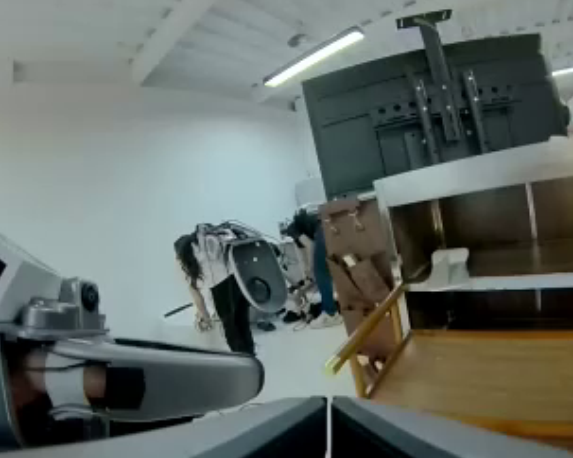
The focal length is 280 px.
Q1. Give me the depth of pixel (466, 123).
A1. 1039 millimeters

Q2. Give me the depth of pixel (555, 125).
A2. 920 millimeters

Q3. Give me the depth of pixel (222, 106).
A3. 3470 millimeters

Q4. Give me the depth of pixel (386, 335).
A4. 821 millimeters

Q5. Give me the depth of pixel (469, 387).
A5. 420 millimeters

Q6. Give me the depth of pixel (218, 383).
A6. 124 millimeters

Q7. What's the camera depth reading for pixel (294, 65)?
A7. 2670 millimeters

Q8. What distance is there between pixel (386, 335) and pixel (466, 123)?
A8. 936 millimeters

